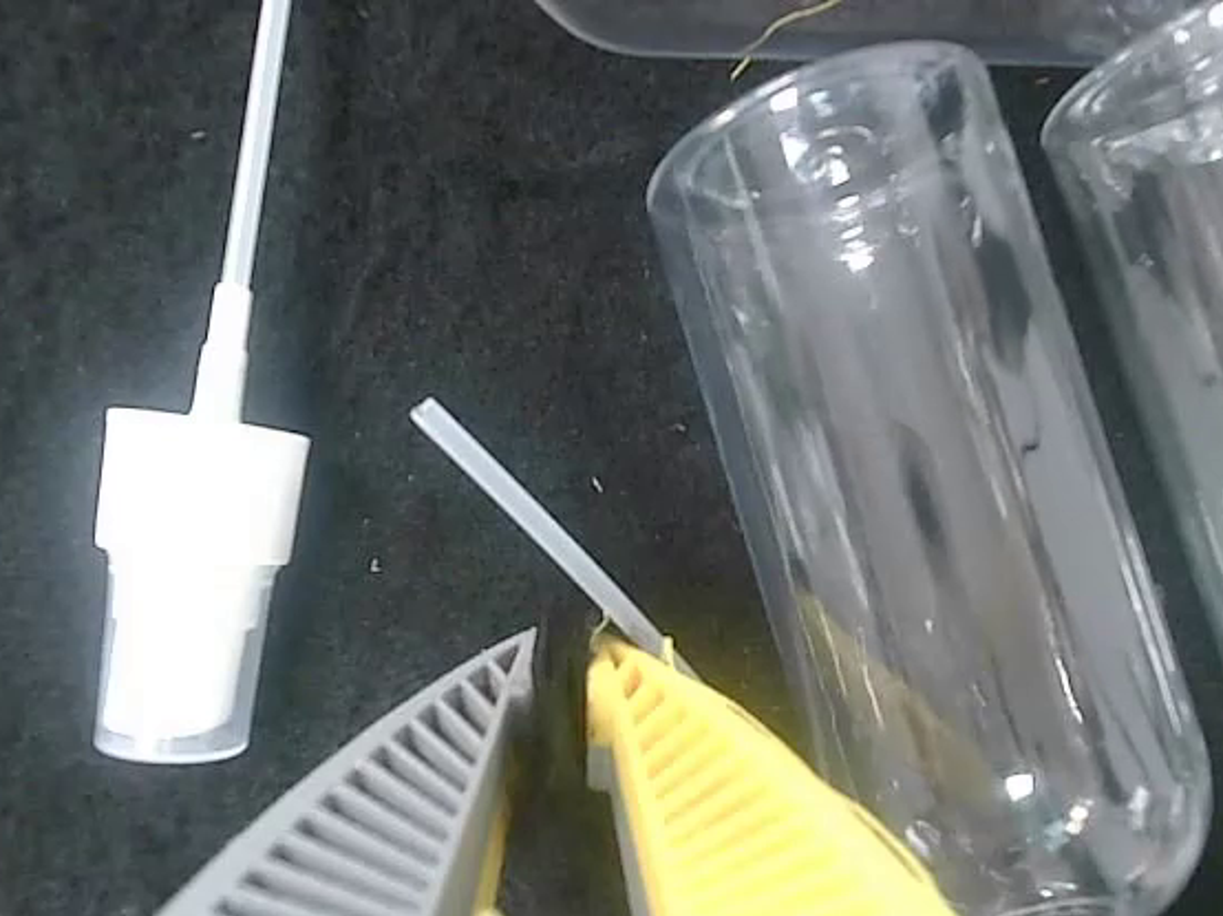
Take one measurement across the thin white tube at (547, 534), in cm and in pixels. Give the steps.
True size ≈ 4.9 cm
Endpoints: (419, 406), (661, 648)
Apparent size = √((661 - 419)² + (648 - 406)²) = 342 px
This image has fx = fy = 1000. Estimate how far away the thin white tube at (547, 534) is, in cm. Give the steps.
Distance from the camera = focal length · true size / apparent size = 1000 · 4.9 / 342 = 14.3 cm
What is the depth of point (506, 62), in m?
0.152
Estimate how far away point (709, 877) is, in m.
0.093
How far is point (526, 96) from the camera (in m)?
0.152
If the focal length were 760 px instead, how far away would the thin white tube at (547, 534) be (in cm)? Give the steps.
Distance from the camera = focal length · true size / apparent size = 760 · 4.9 / 342 = 10.9 cm
